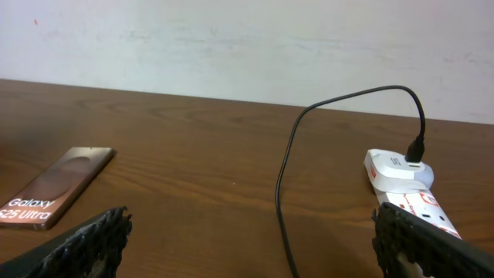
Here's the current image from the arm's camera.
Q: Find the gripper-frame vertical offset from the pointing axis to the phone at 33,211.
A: Down 5.4 inches
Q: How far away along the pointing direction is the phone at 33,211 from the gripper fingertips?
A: 6.5 inches
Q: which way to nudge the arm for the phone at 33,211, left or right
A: Left
